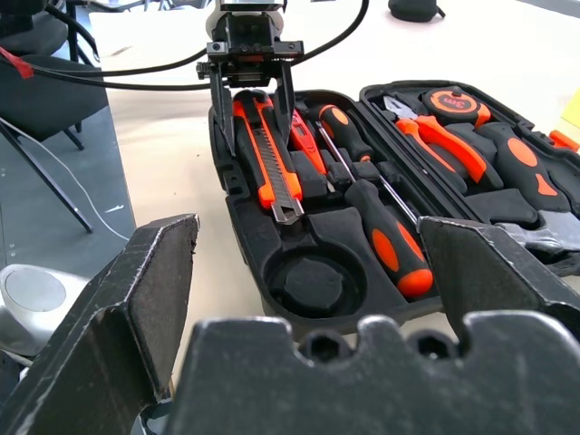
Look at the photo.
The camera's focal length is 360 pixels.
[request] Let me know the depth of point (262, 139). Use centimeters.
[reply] approximately 26.9 cm
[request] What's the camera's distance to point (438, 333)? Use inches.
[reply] approximately 2.0 in
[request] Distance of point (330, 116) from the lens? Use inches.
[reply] approximately 13.1 in
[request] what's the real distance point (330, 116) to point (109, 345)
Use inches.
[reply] approximately 12.0 in
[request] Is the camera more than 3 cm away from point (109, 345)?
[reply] yes
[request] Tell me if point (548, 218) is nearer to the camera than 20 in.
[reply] yes
